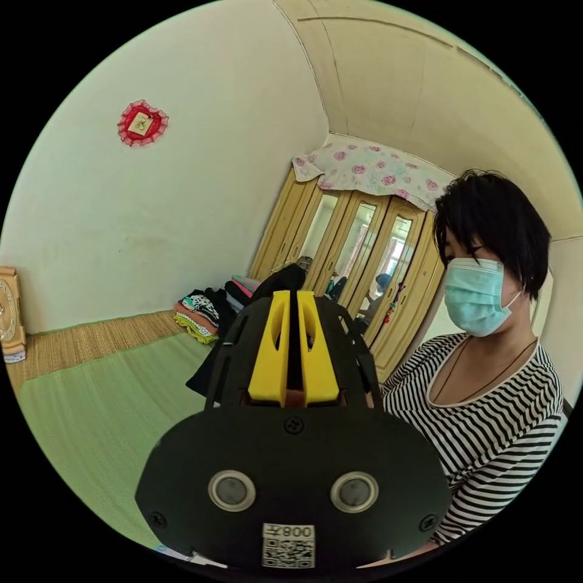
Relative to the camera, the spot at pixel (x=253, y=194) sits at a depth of 1.7 m.
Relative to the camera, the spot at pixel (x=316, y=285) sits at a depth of 2.2 m.
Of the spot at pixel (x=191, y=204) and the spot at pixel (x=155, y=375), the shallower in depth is the spot at pixel (x=155, y=375).
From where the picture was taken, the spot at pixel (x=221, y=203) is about 1.4 m away.
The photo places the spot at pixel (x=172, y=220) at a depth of 1.0 m.
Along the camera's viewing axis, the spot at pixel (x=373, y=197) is 1.7 m out.
